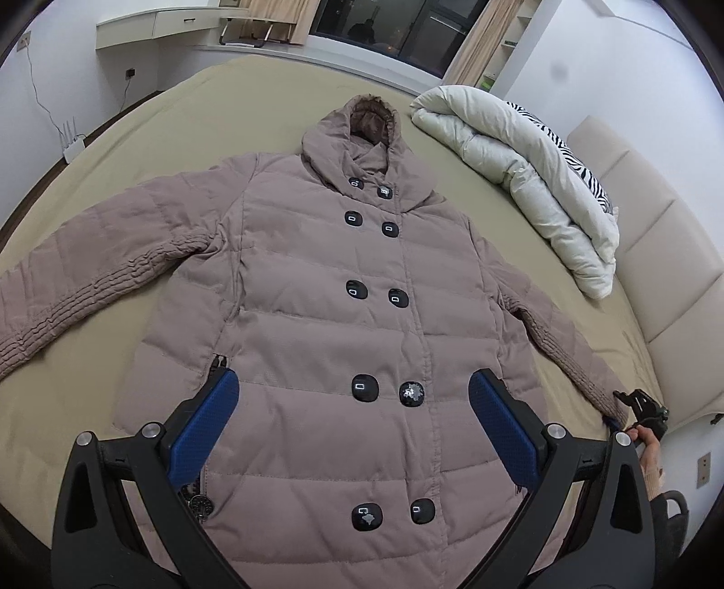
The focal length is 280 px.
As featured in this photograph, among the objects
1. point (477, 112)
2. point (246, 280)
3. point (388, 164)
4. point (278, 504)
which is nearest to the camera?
point (278, 504)

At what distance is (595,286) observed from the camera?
2.519 ft

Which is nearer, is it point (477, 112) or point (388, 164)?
point (388, 164)

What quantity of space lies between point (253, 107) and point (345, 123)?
0.383 m

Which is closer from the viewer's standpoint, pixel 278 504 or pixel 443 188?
pixel 278 504

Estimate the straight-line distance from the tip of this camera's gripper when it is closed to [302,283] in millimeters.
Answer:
270

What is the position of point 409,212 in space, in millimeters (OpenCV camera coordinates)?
(111, -174, 572)

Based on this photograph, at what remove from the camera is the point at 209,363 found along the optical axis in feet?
0.916

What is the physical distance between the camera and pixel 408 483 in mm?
269

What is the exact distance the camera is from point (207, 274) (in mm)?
334

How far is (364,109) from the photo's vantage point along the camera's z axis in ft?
2.361

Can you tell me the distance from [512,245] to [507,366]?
0.499 meters

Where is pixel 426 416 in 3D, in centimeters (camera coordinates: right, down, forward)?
(8.9, 15.6, 33.0)

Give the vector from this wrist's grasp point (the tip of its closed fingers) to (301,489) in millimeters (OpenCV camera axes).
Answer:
(-57, 163, 100)

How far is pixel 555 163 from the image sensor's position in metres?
0.801

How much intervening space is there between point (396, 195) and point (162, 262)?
1.565 ft

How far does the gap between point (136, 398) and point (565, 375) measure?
770 millimetres

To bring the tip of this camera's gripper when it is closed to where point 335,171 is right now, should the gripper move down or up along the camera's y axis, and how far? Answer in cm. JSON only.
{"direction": "up", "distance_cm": 29.5}

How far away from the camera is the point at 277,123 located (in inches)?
28.51

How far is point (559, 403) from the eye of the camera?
17.31 inches

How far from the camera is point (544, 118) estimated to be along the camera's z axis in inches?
85.00

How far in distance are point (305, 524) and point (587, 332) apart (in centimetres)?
93.5

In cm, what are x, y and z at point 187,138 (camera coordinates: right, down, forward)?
(-43.7, -40.2, 53.9)

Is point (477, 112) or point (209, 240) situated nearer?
point (209, 240)

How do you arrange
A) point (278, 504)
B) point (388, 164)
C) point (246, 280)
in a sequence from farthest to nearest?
point (388, 164) → point (246, 280) → point (278, 504)

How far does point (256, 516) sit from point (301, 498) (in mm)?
51

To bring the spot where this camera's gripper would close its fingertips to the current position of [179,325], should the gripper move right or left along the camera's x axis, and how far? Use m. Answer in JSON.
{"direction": "left", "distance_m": 0.211}
